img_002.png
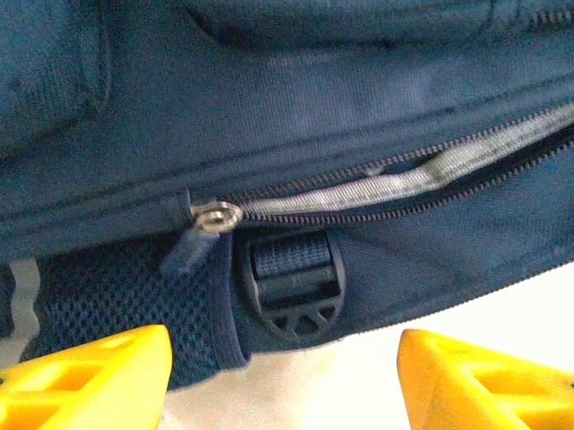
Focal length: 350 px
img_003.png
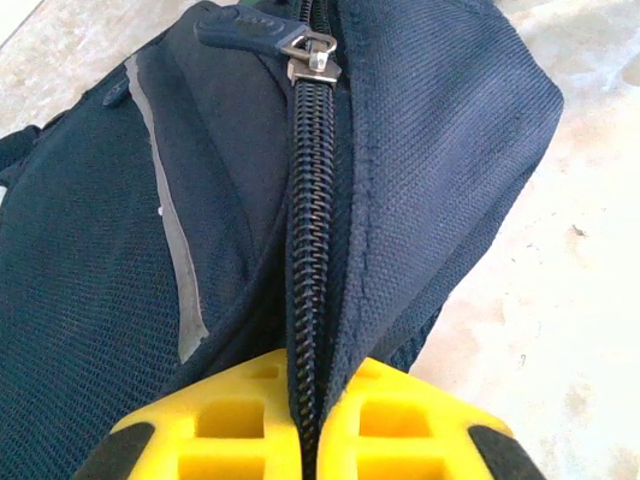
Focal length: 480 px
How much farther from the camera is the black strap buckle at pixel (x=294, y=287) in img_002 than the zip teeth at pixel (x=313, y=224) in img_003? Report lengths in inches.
1.5 inches
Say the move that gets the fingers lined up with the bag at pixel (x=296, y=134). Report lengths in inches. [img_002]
right 0.1 inches, up 2.1 inches
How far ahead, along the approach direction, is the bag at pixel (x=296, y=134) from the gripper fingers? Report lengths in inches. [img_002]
0.6 inches
